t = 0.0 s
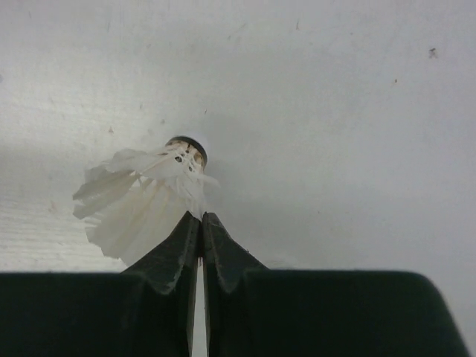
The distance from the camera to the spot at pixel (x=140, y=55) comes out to 26 cm.
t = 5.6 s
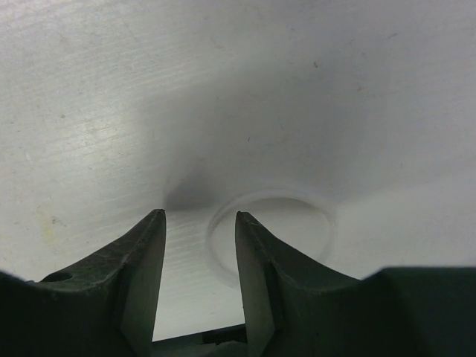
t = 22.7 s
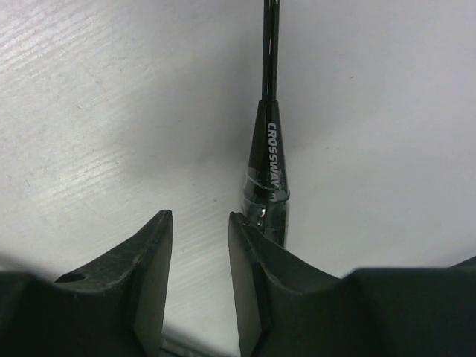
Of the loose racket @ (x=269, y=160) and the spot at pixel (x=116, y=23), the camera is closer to the spot at pixel (x=116, y=23).
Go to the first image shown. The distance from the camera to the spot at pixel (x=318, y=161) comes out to 31 cm.
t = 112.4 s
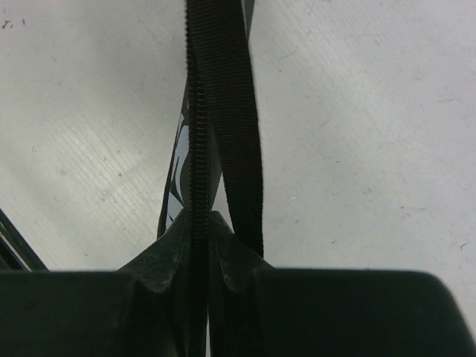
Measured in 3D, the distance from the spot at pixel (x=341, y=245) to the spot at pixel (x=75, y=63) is 29 cm.
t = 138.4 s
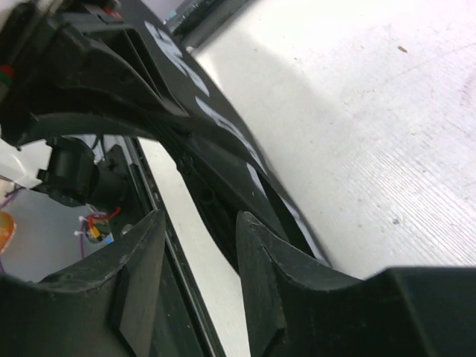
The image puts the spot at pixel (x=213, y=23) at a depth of 52 cm.
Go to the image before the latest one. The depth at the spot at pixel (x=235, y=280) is 7 cm.
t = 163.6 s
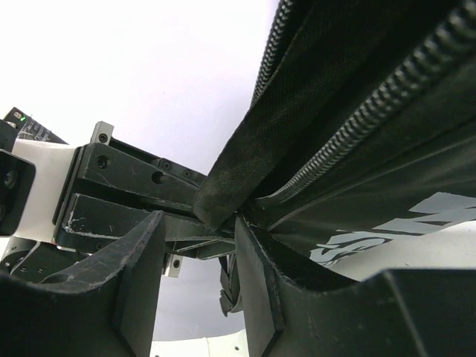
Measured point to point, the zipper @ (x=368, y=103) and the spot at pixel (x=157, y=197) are 14 cm apart.
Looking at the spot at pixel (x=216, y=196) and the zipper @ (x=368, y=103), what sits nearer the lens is the zipper @ (x=368, y=103).
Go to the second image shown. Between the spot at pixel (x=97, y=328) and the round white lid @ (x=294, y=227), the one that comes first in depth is the spot at pixel (x=97, y=328).
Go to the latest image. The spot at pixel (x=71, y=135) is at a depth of 64 cm.
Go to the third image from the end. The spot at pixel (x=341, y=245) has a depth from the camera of 30 cm.
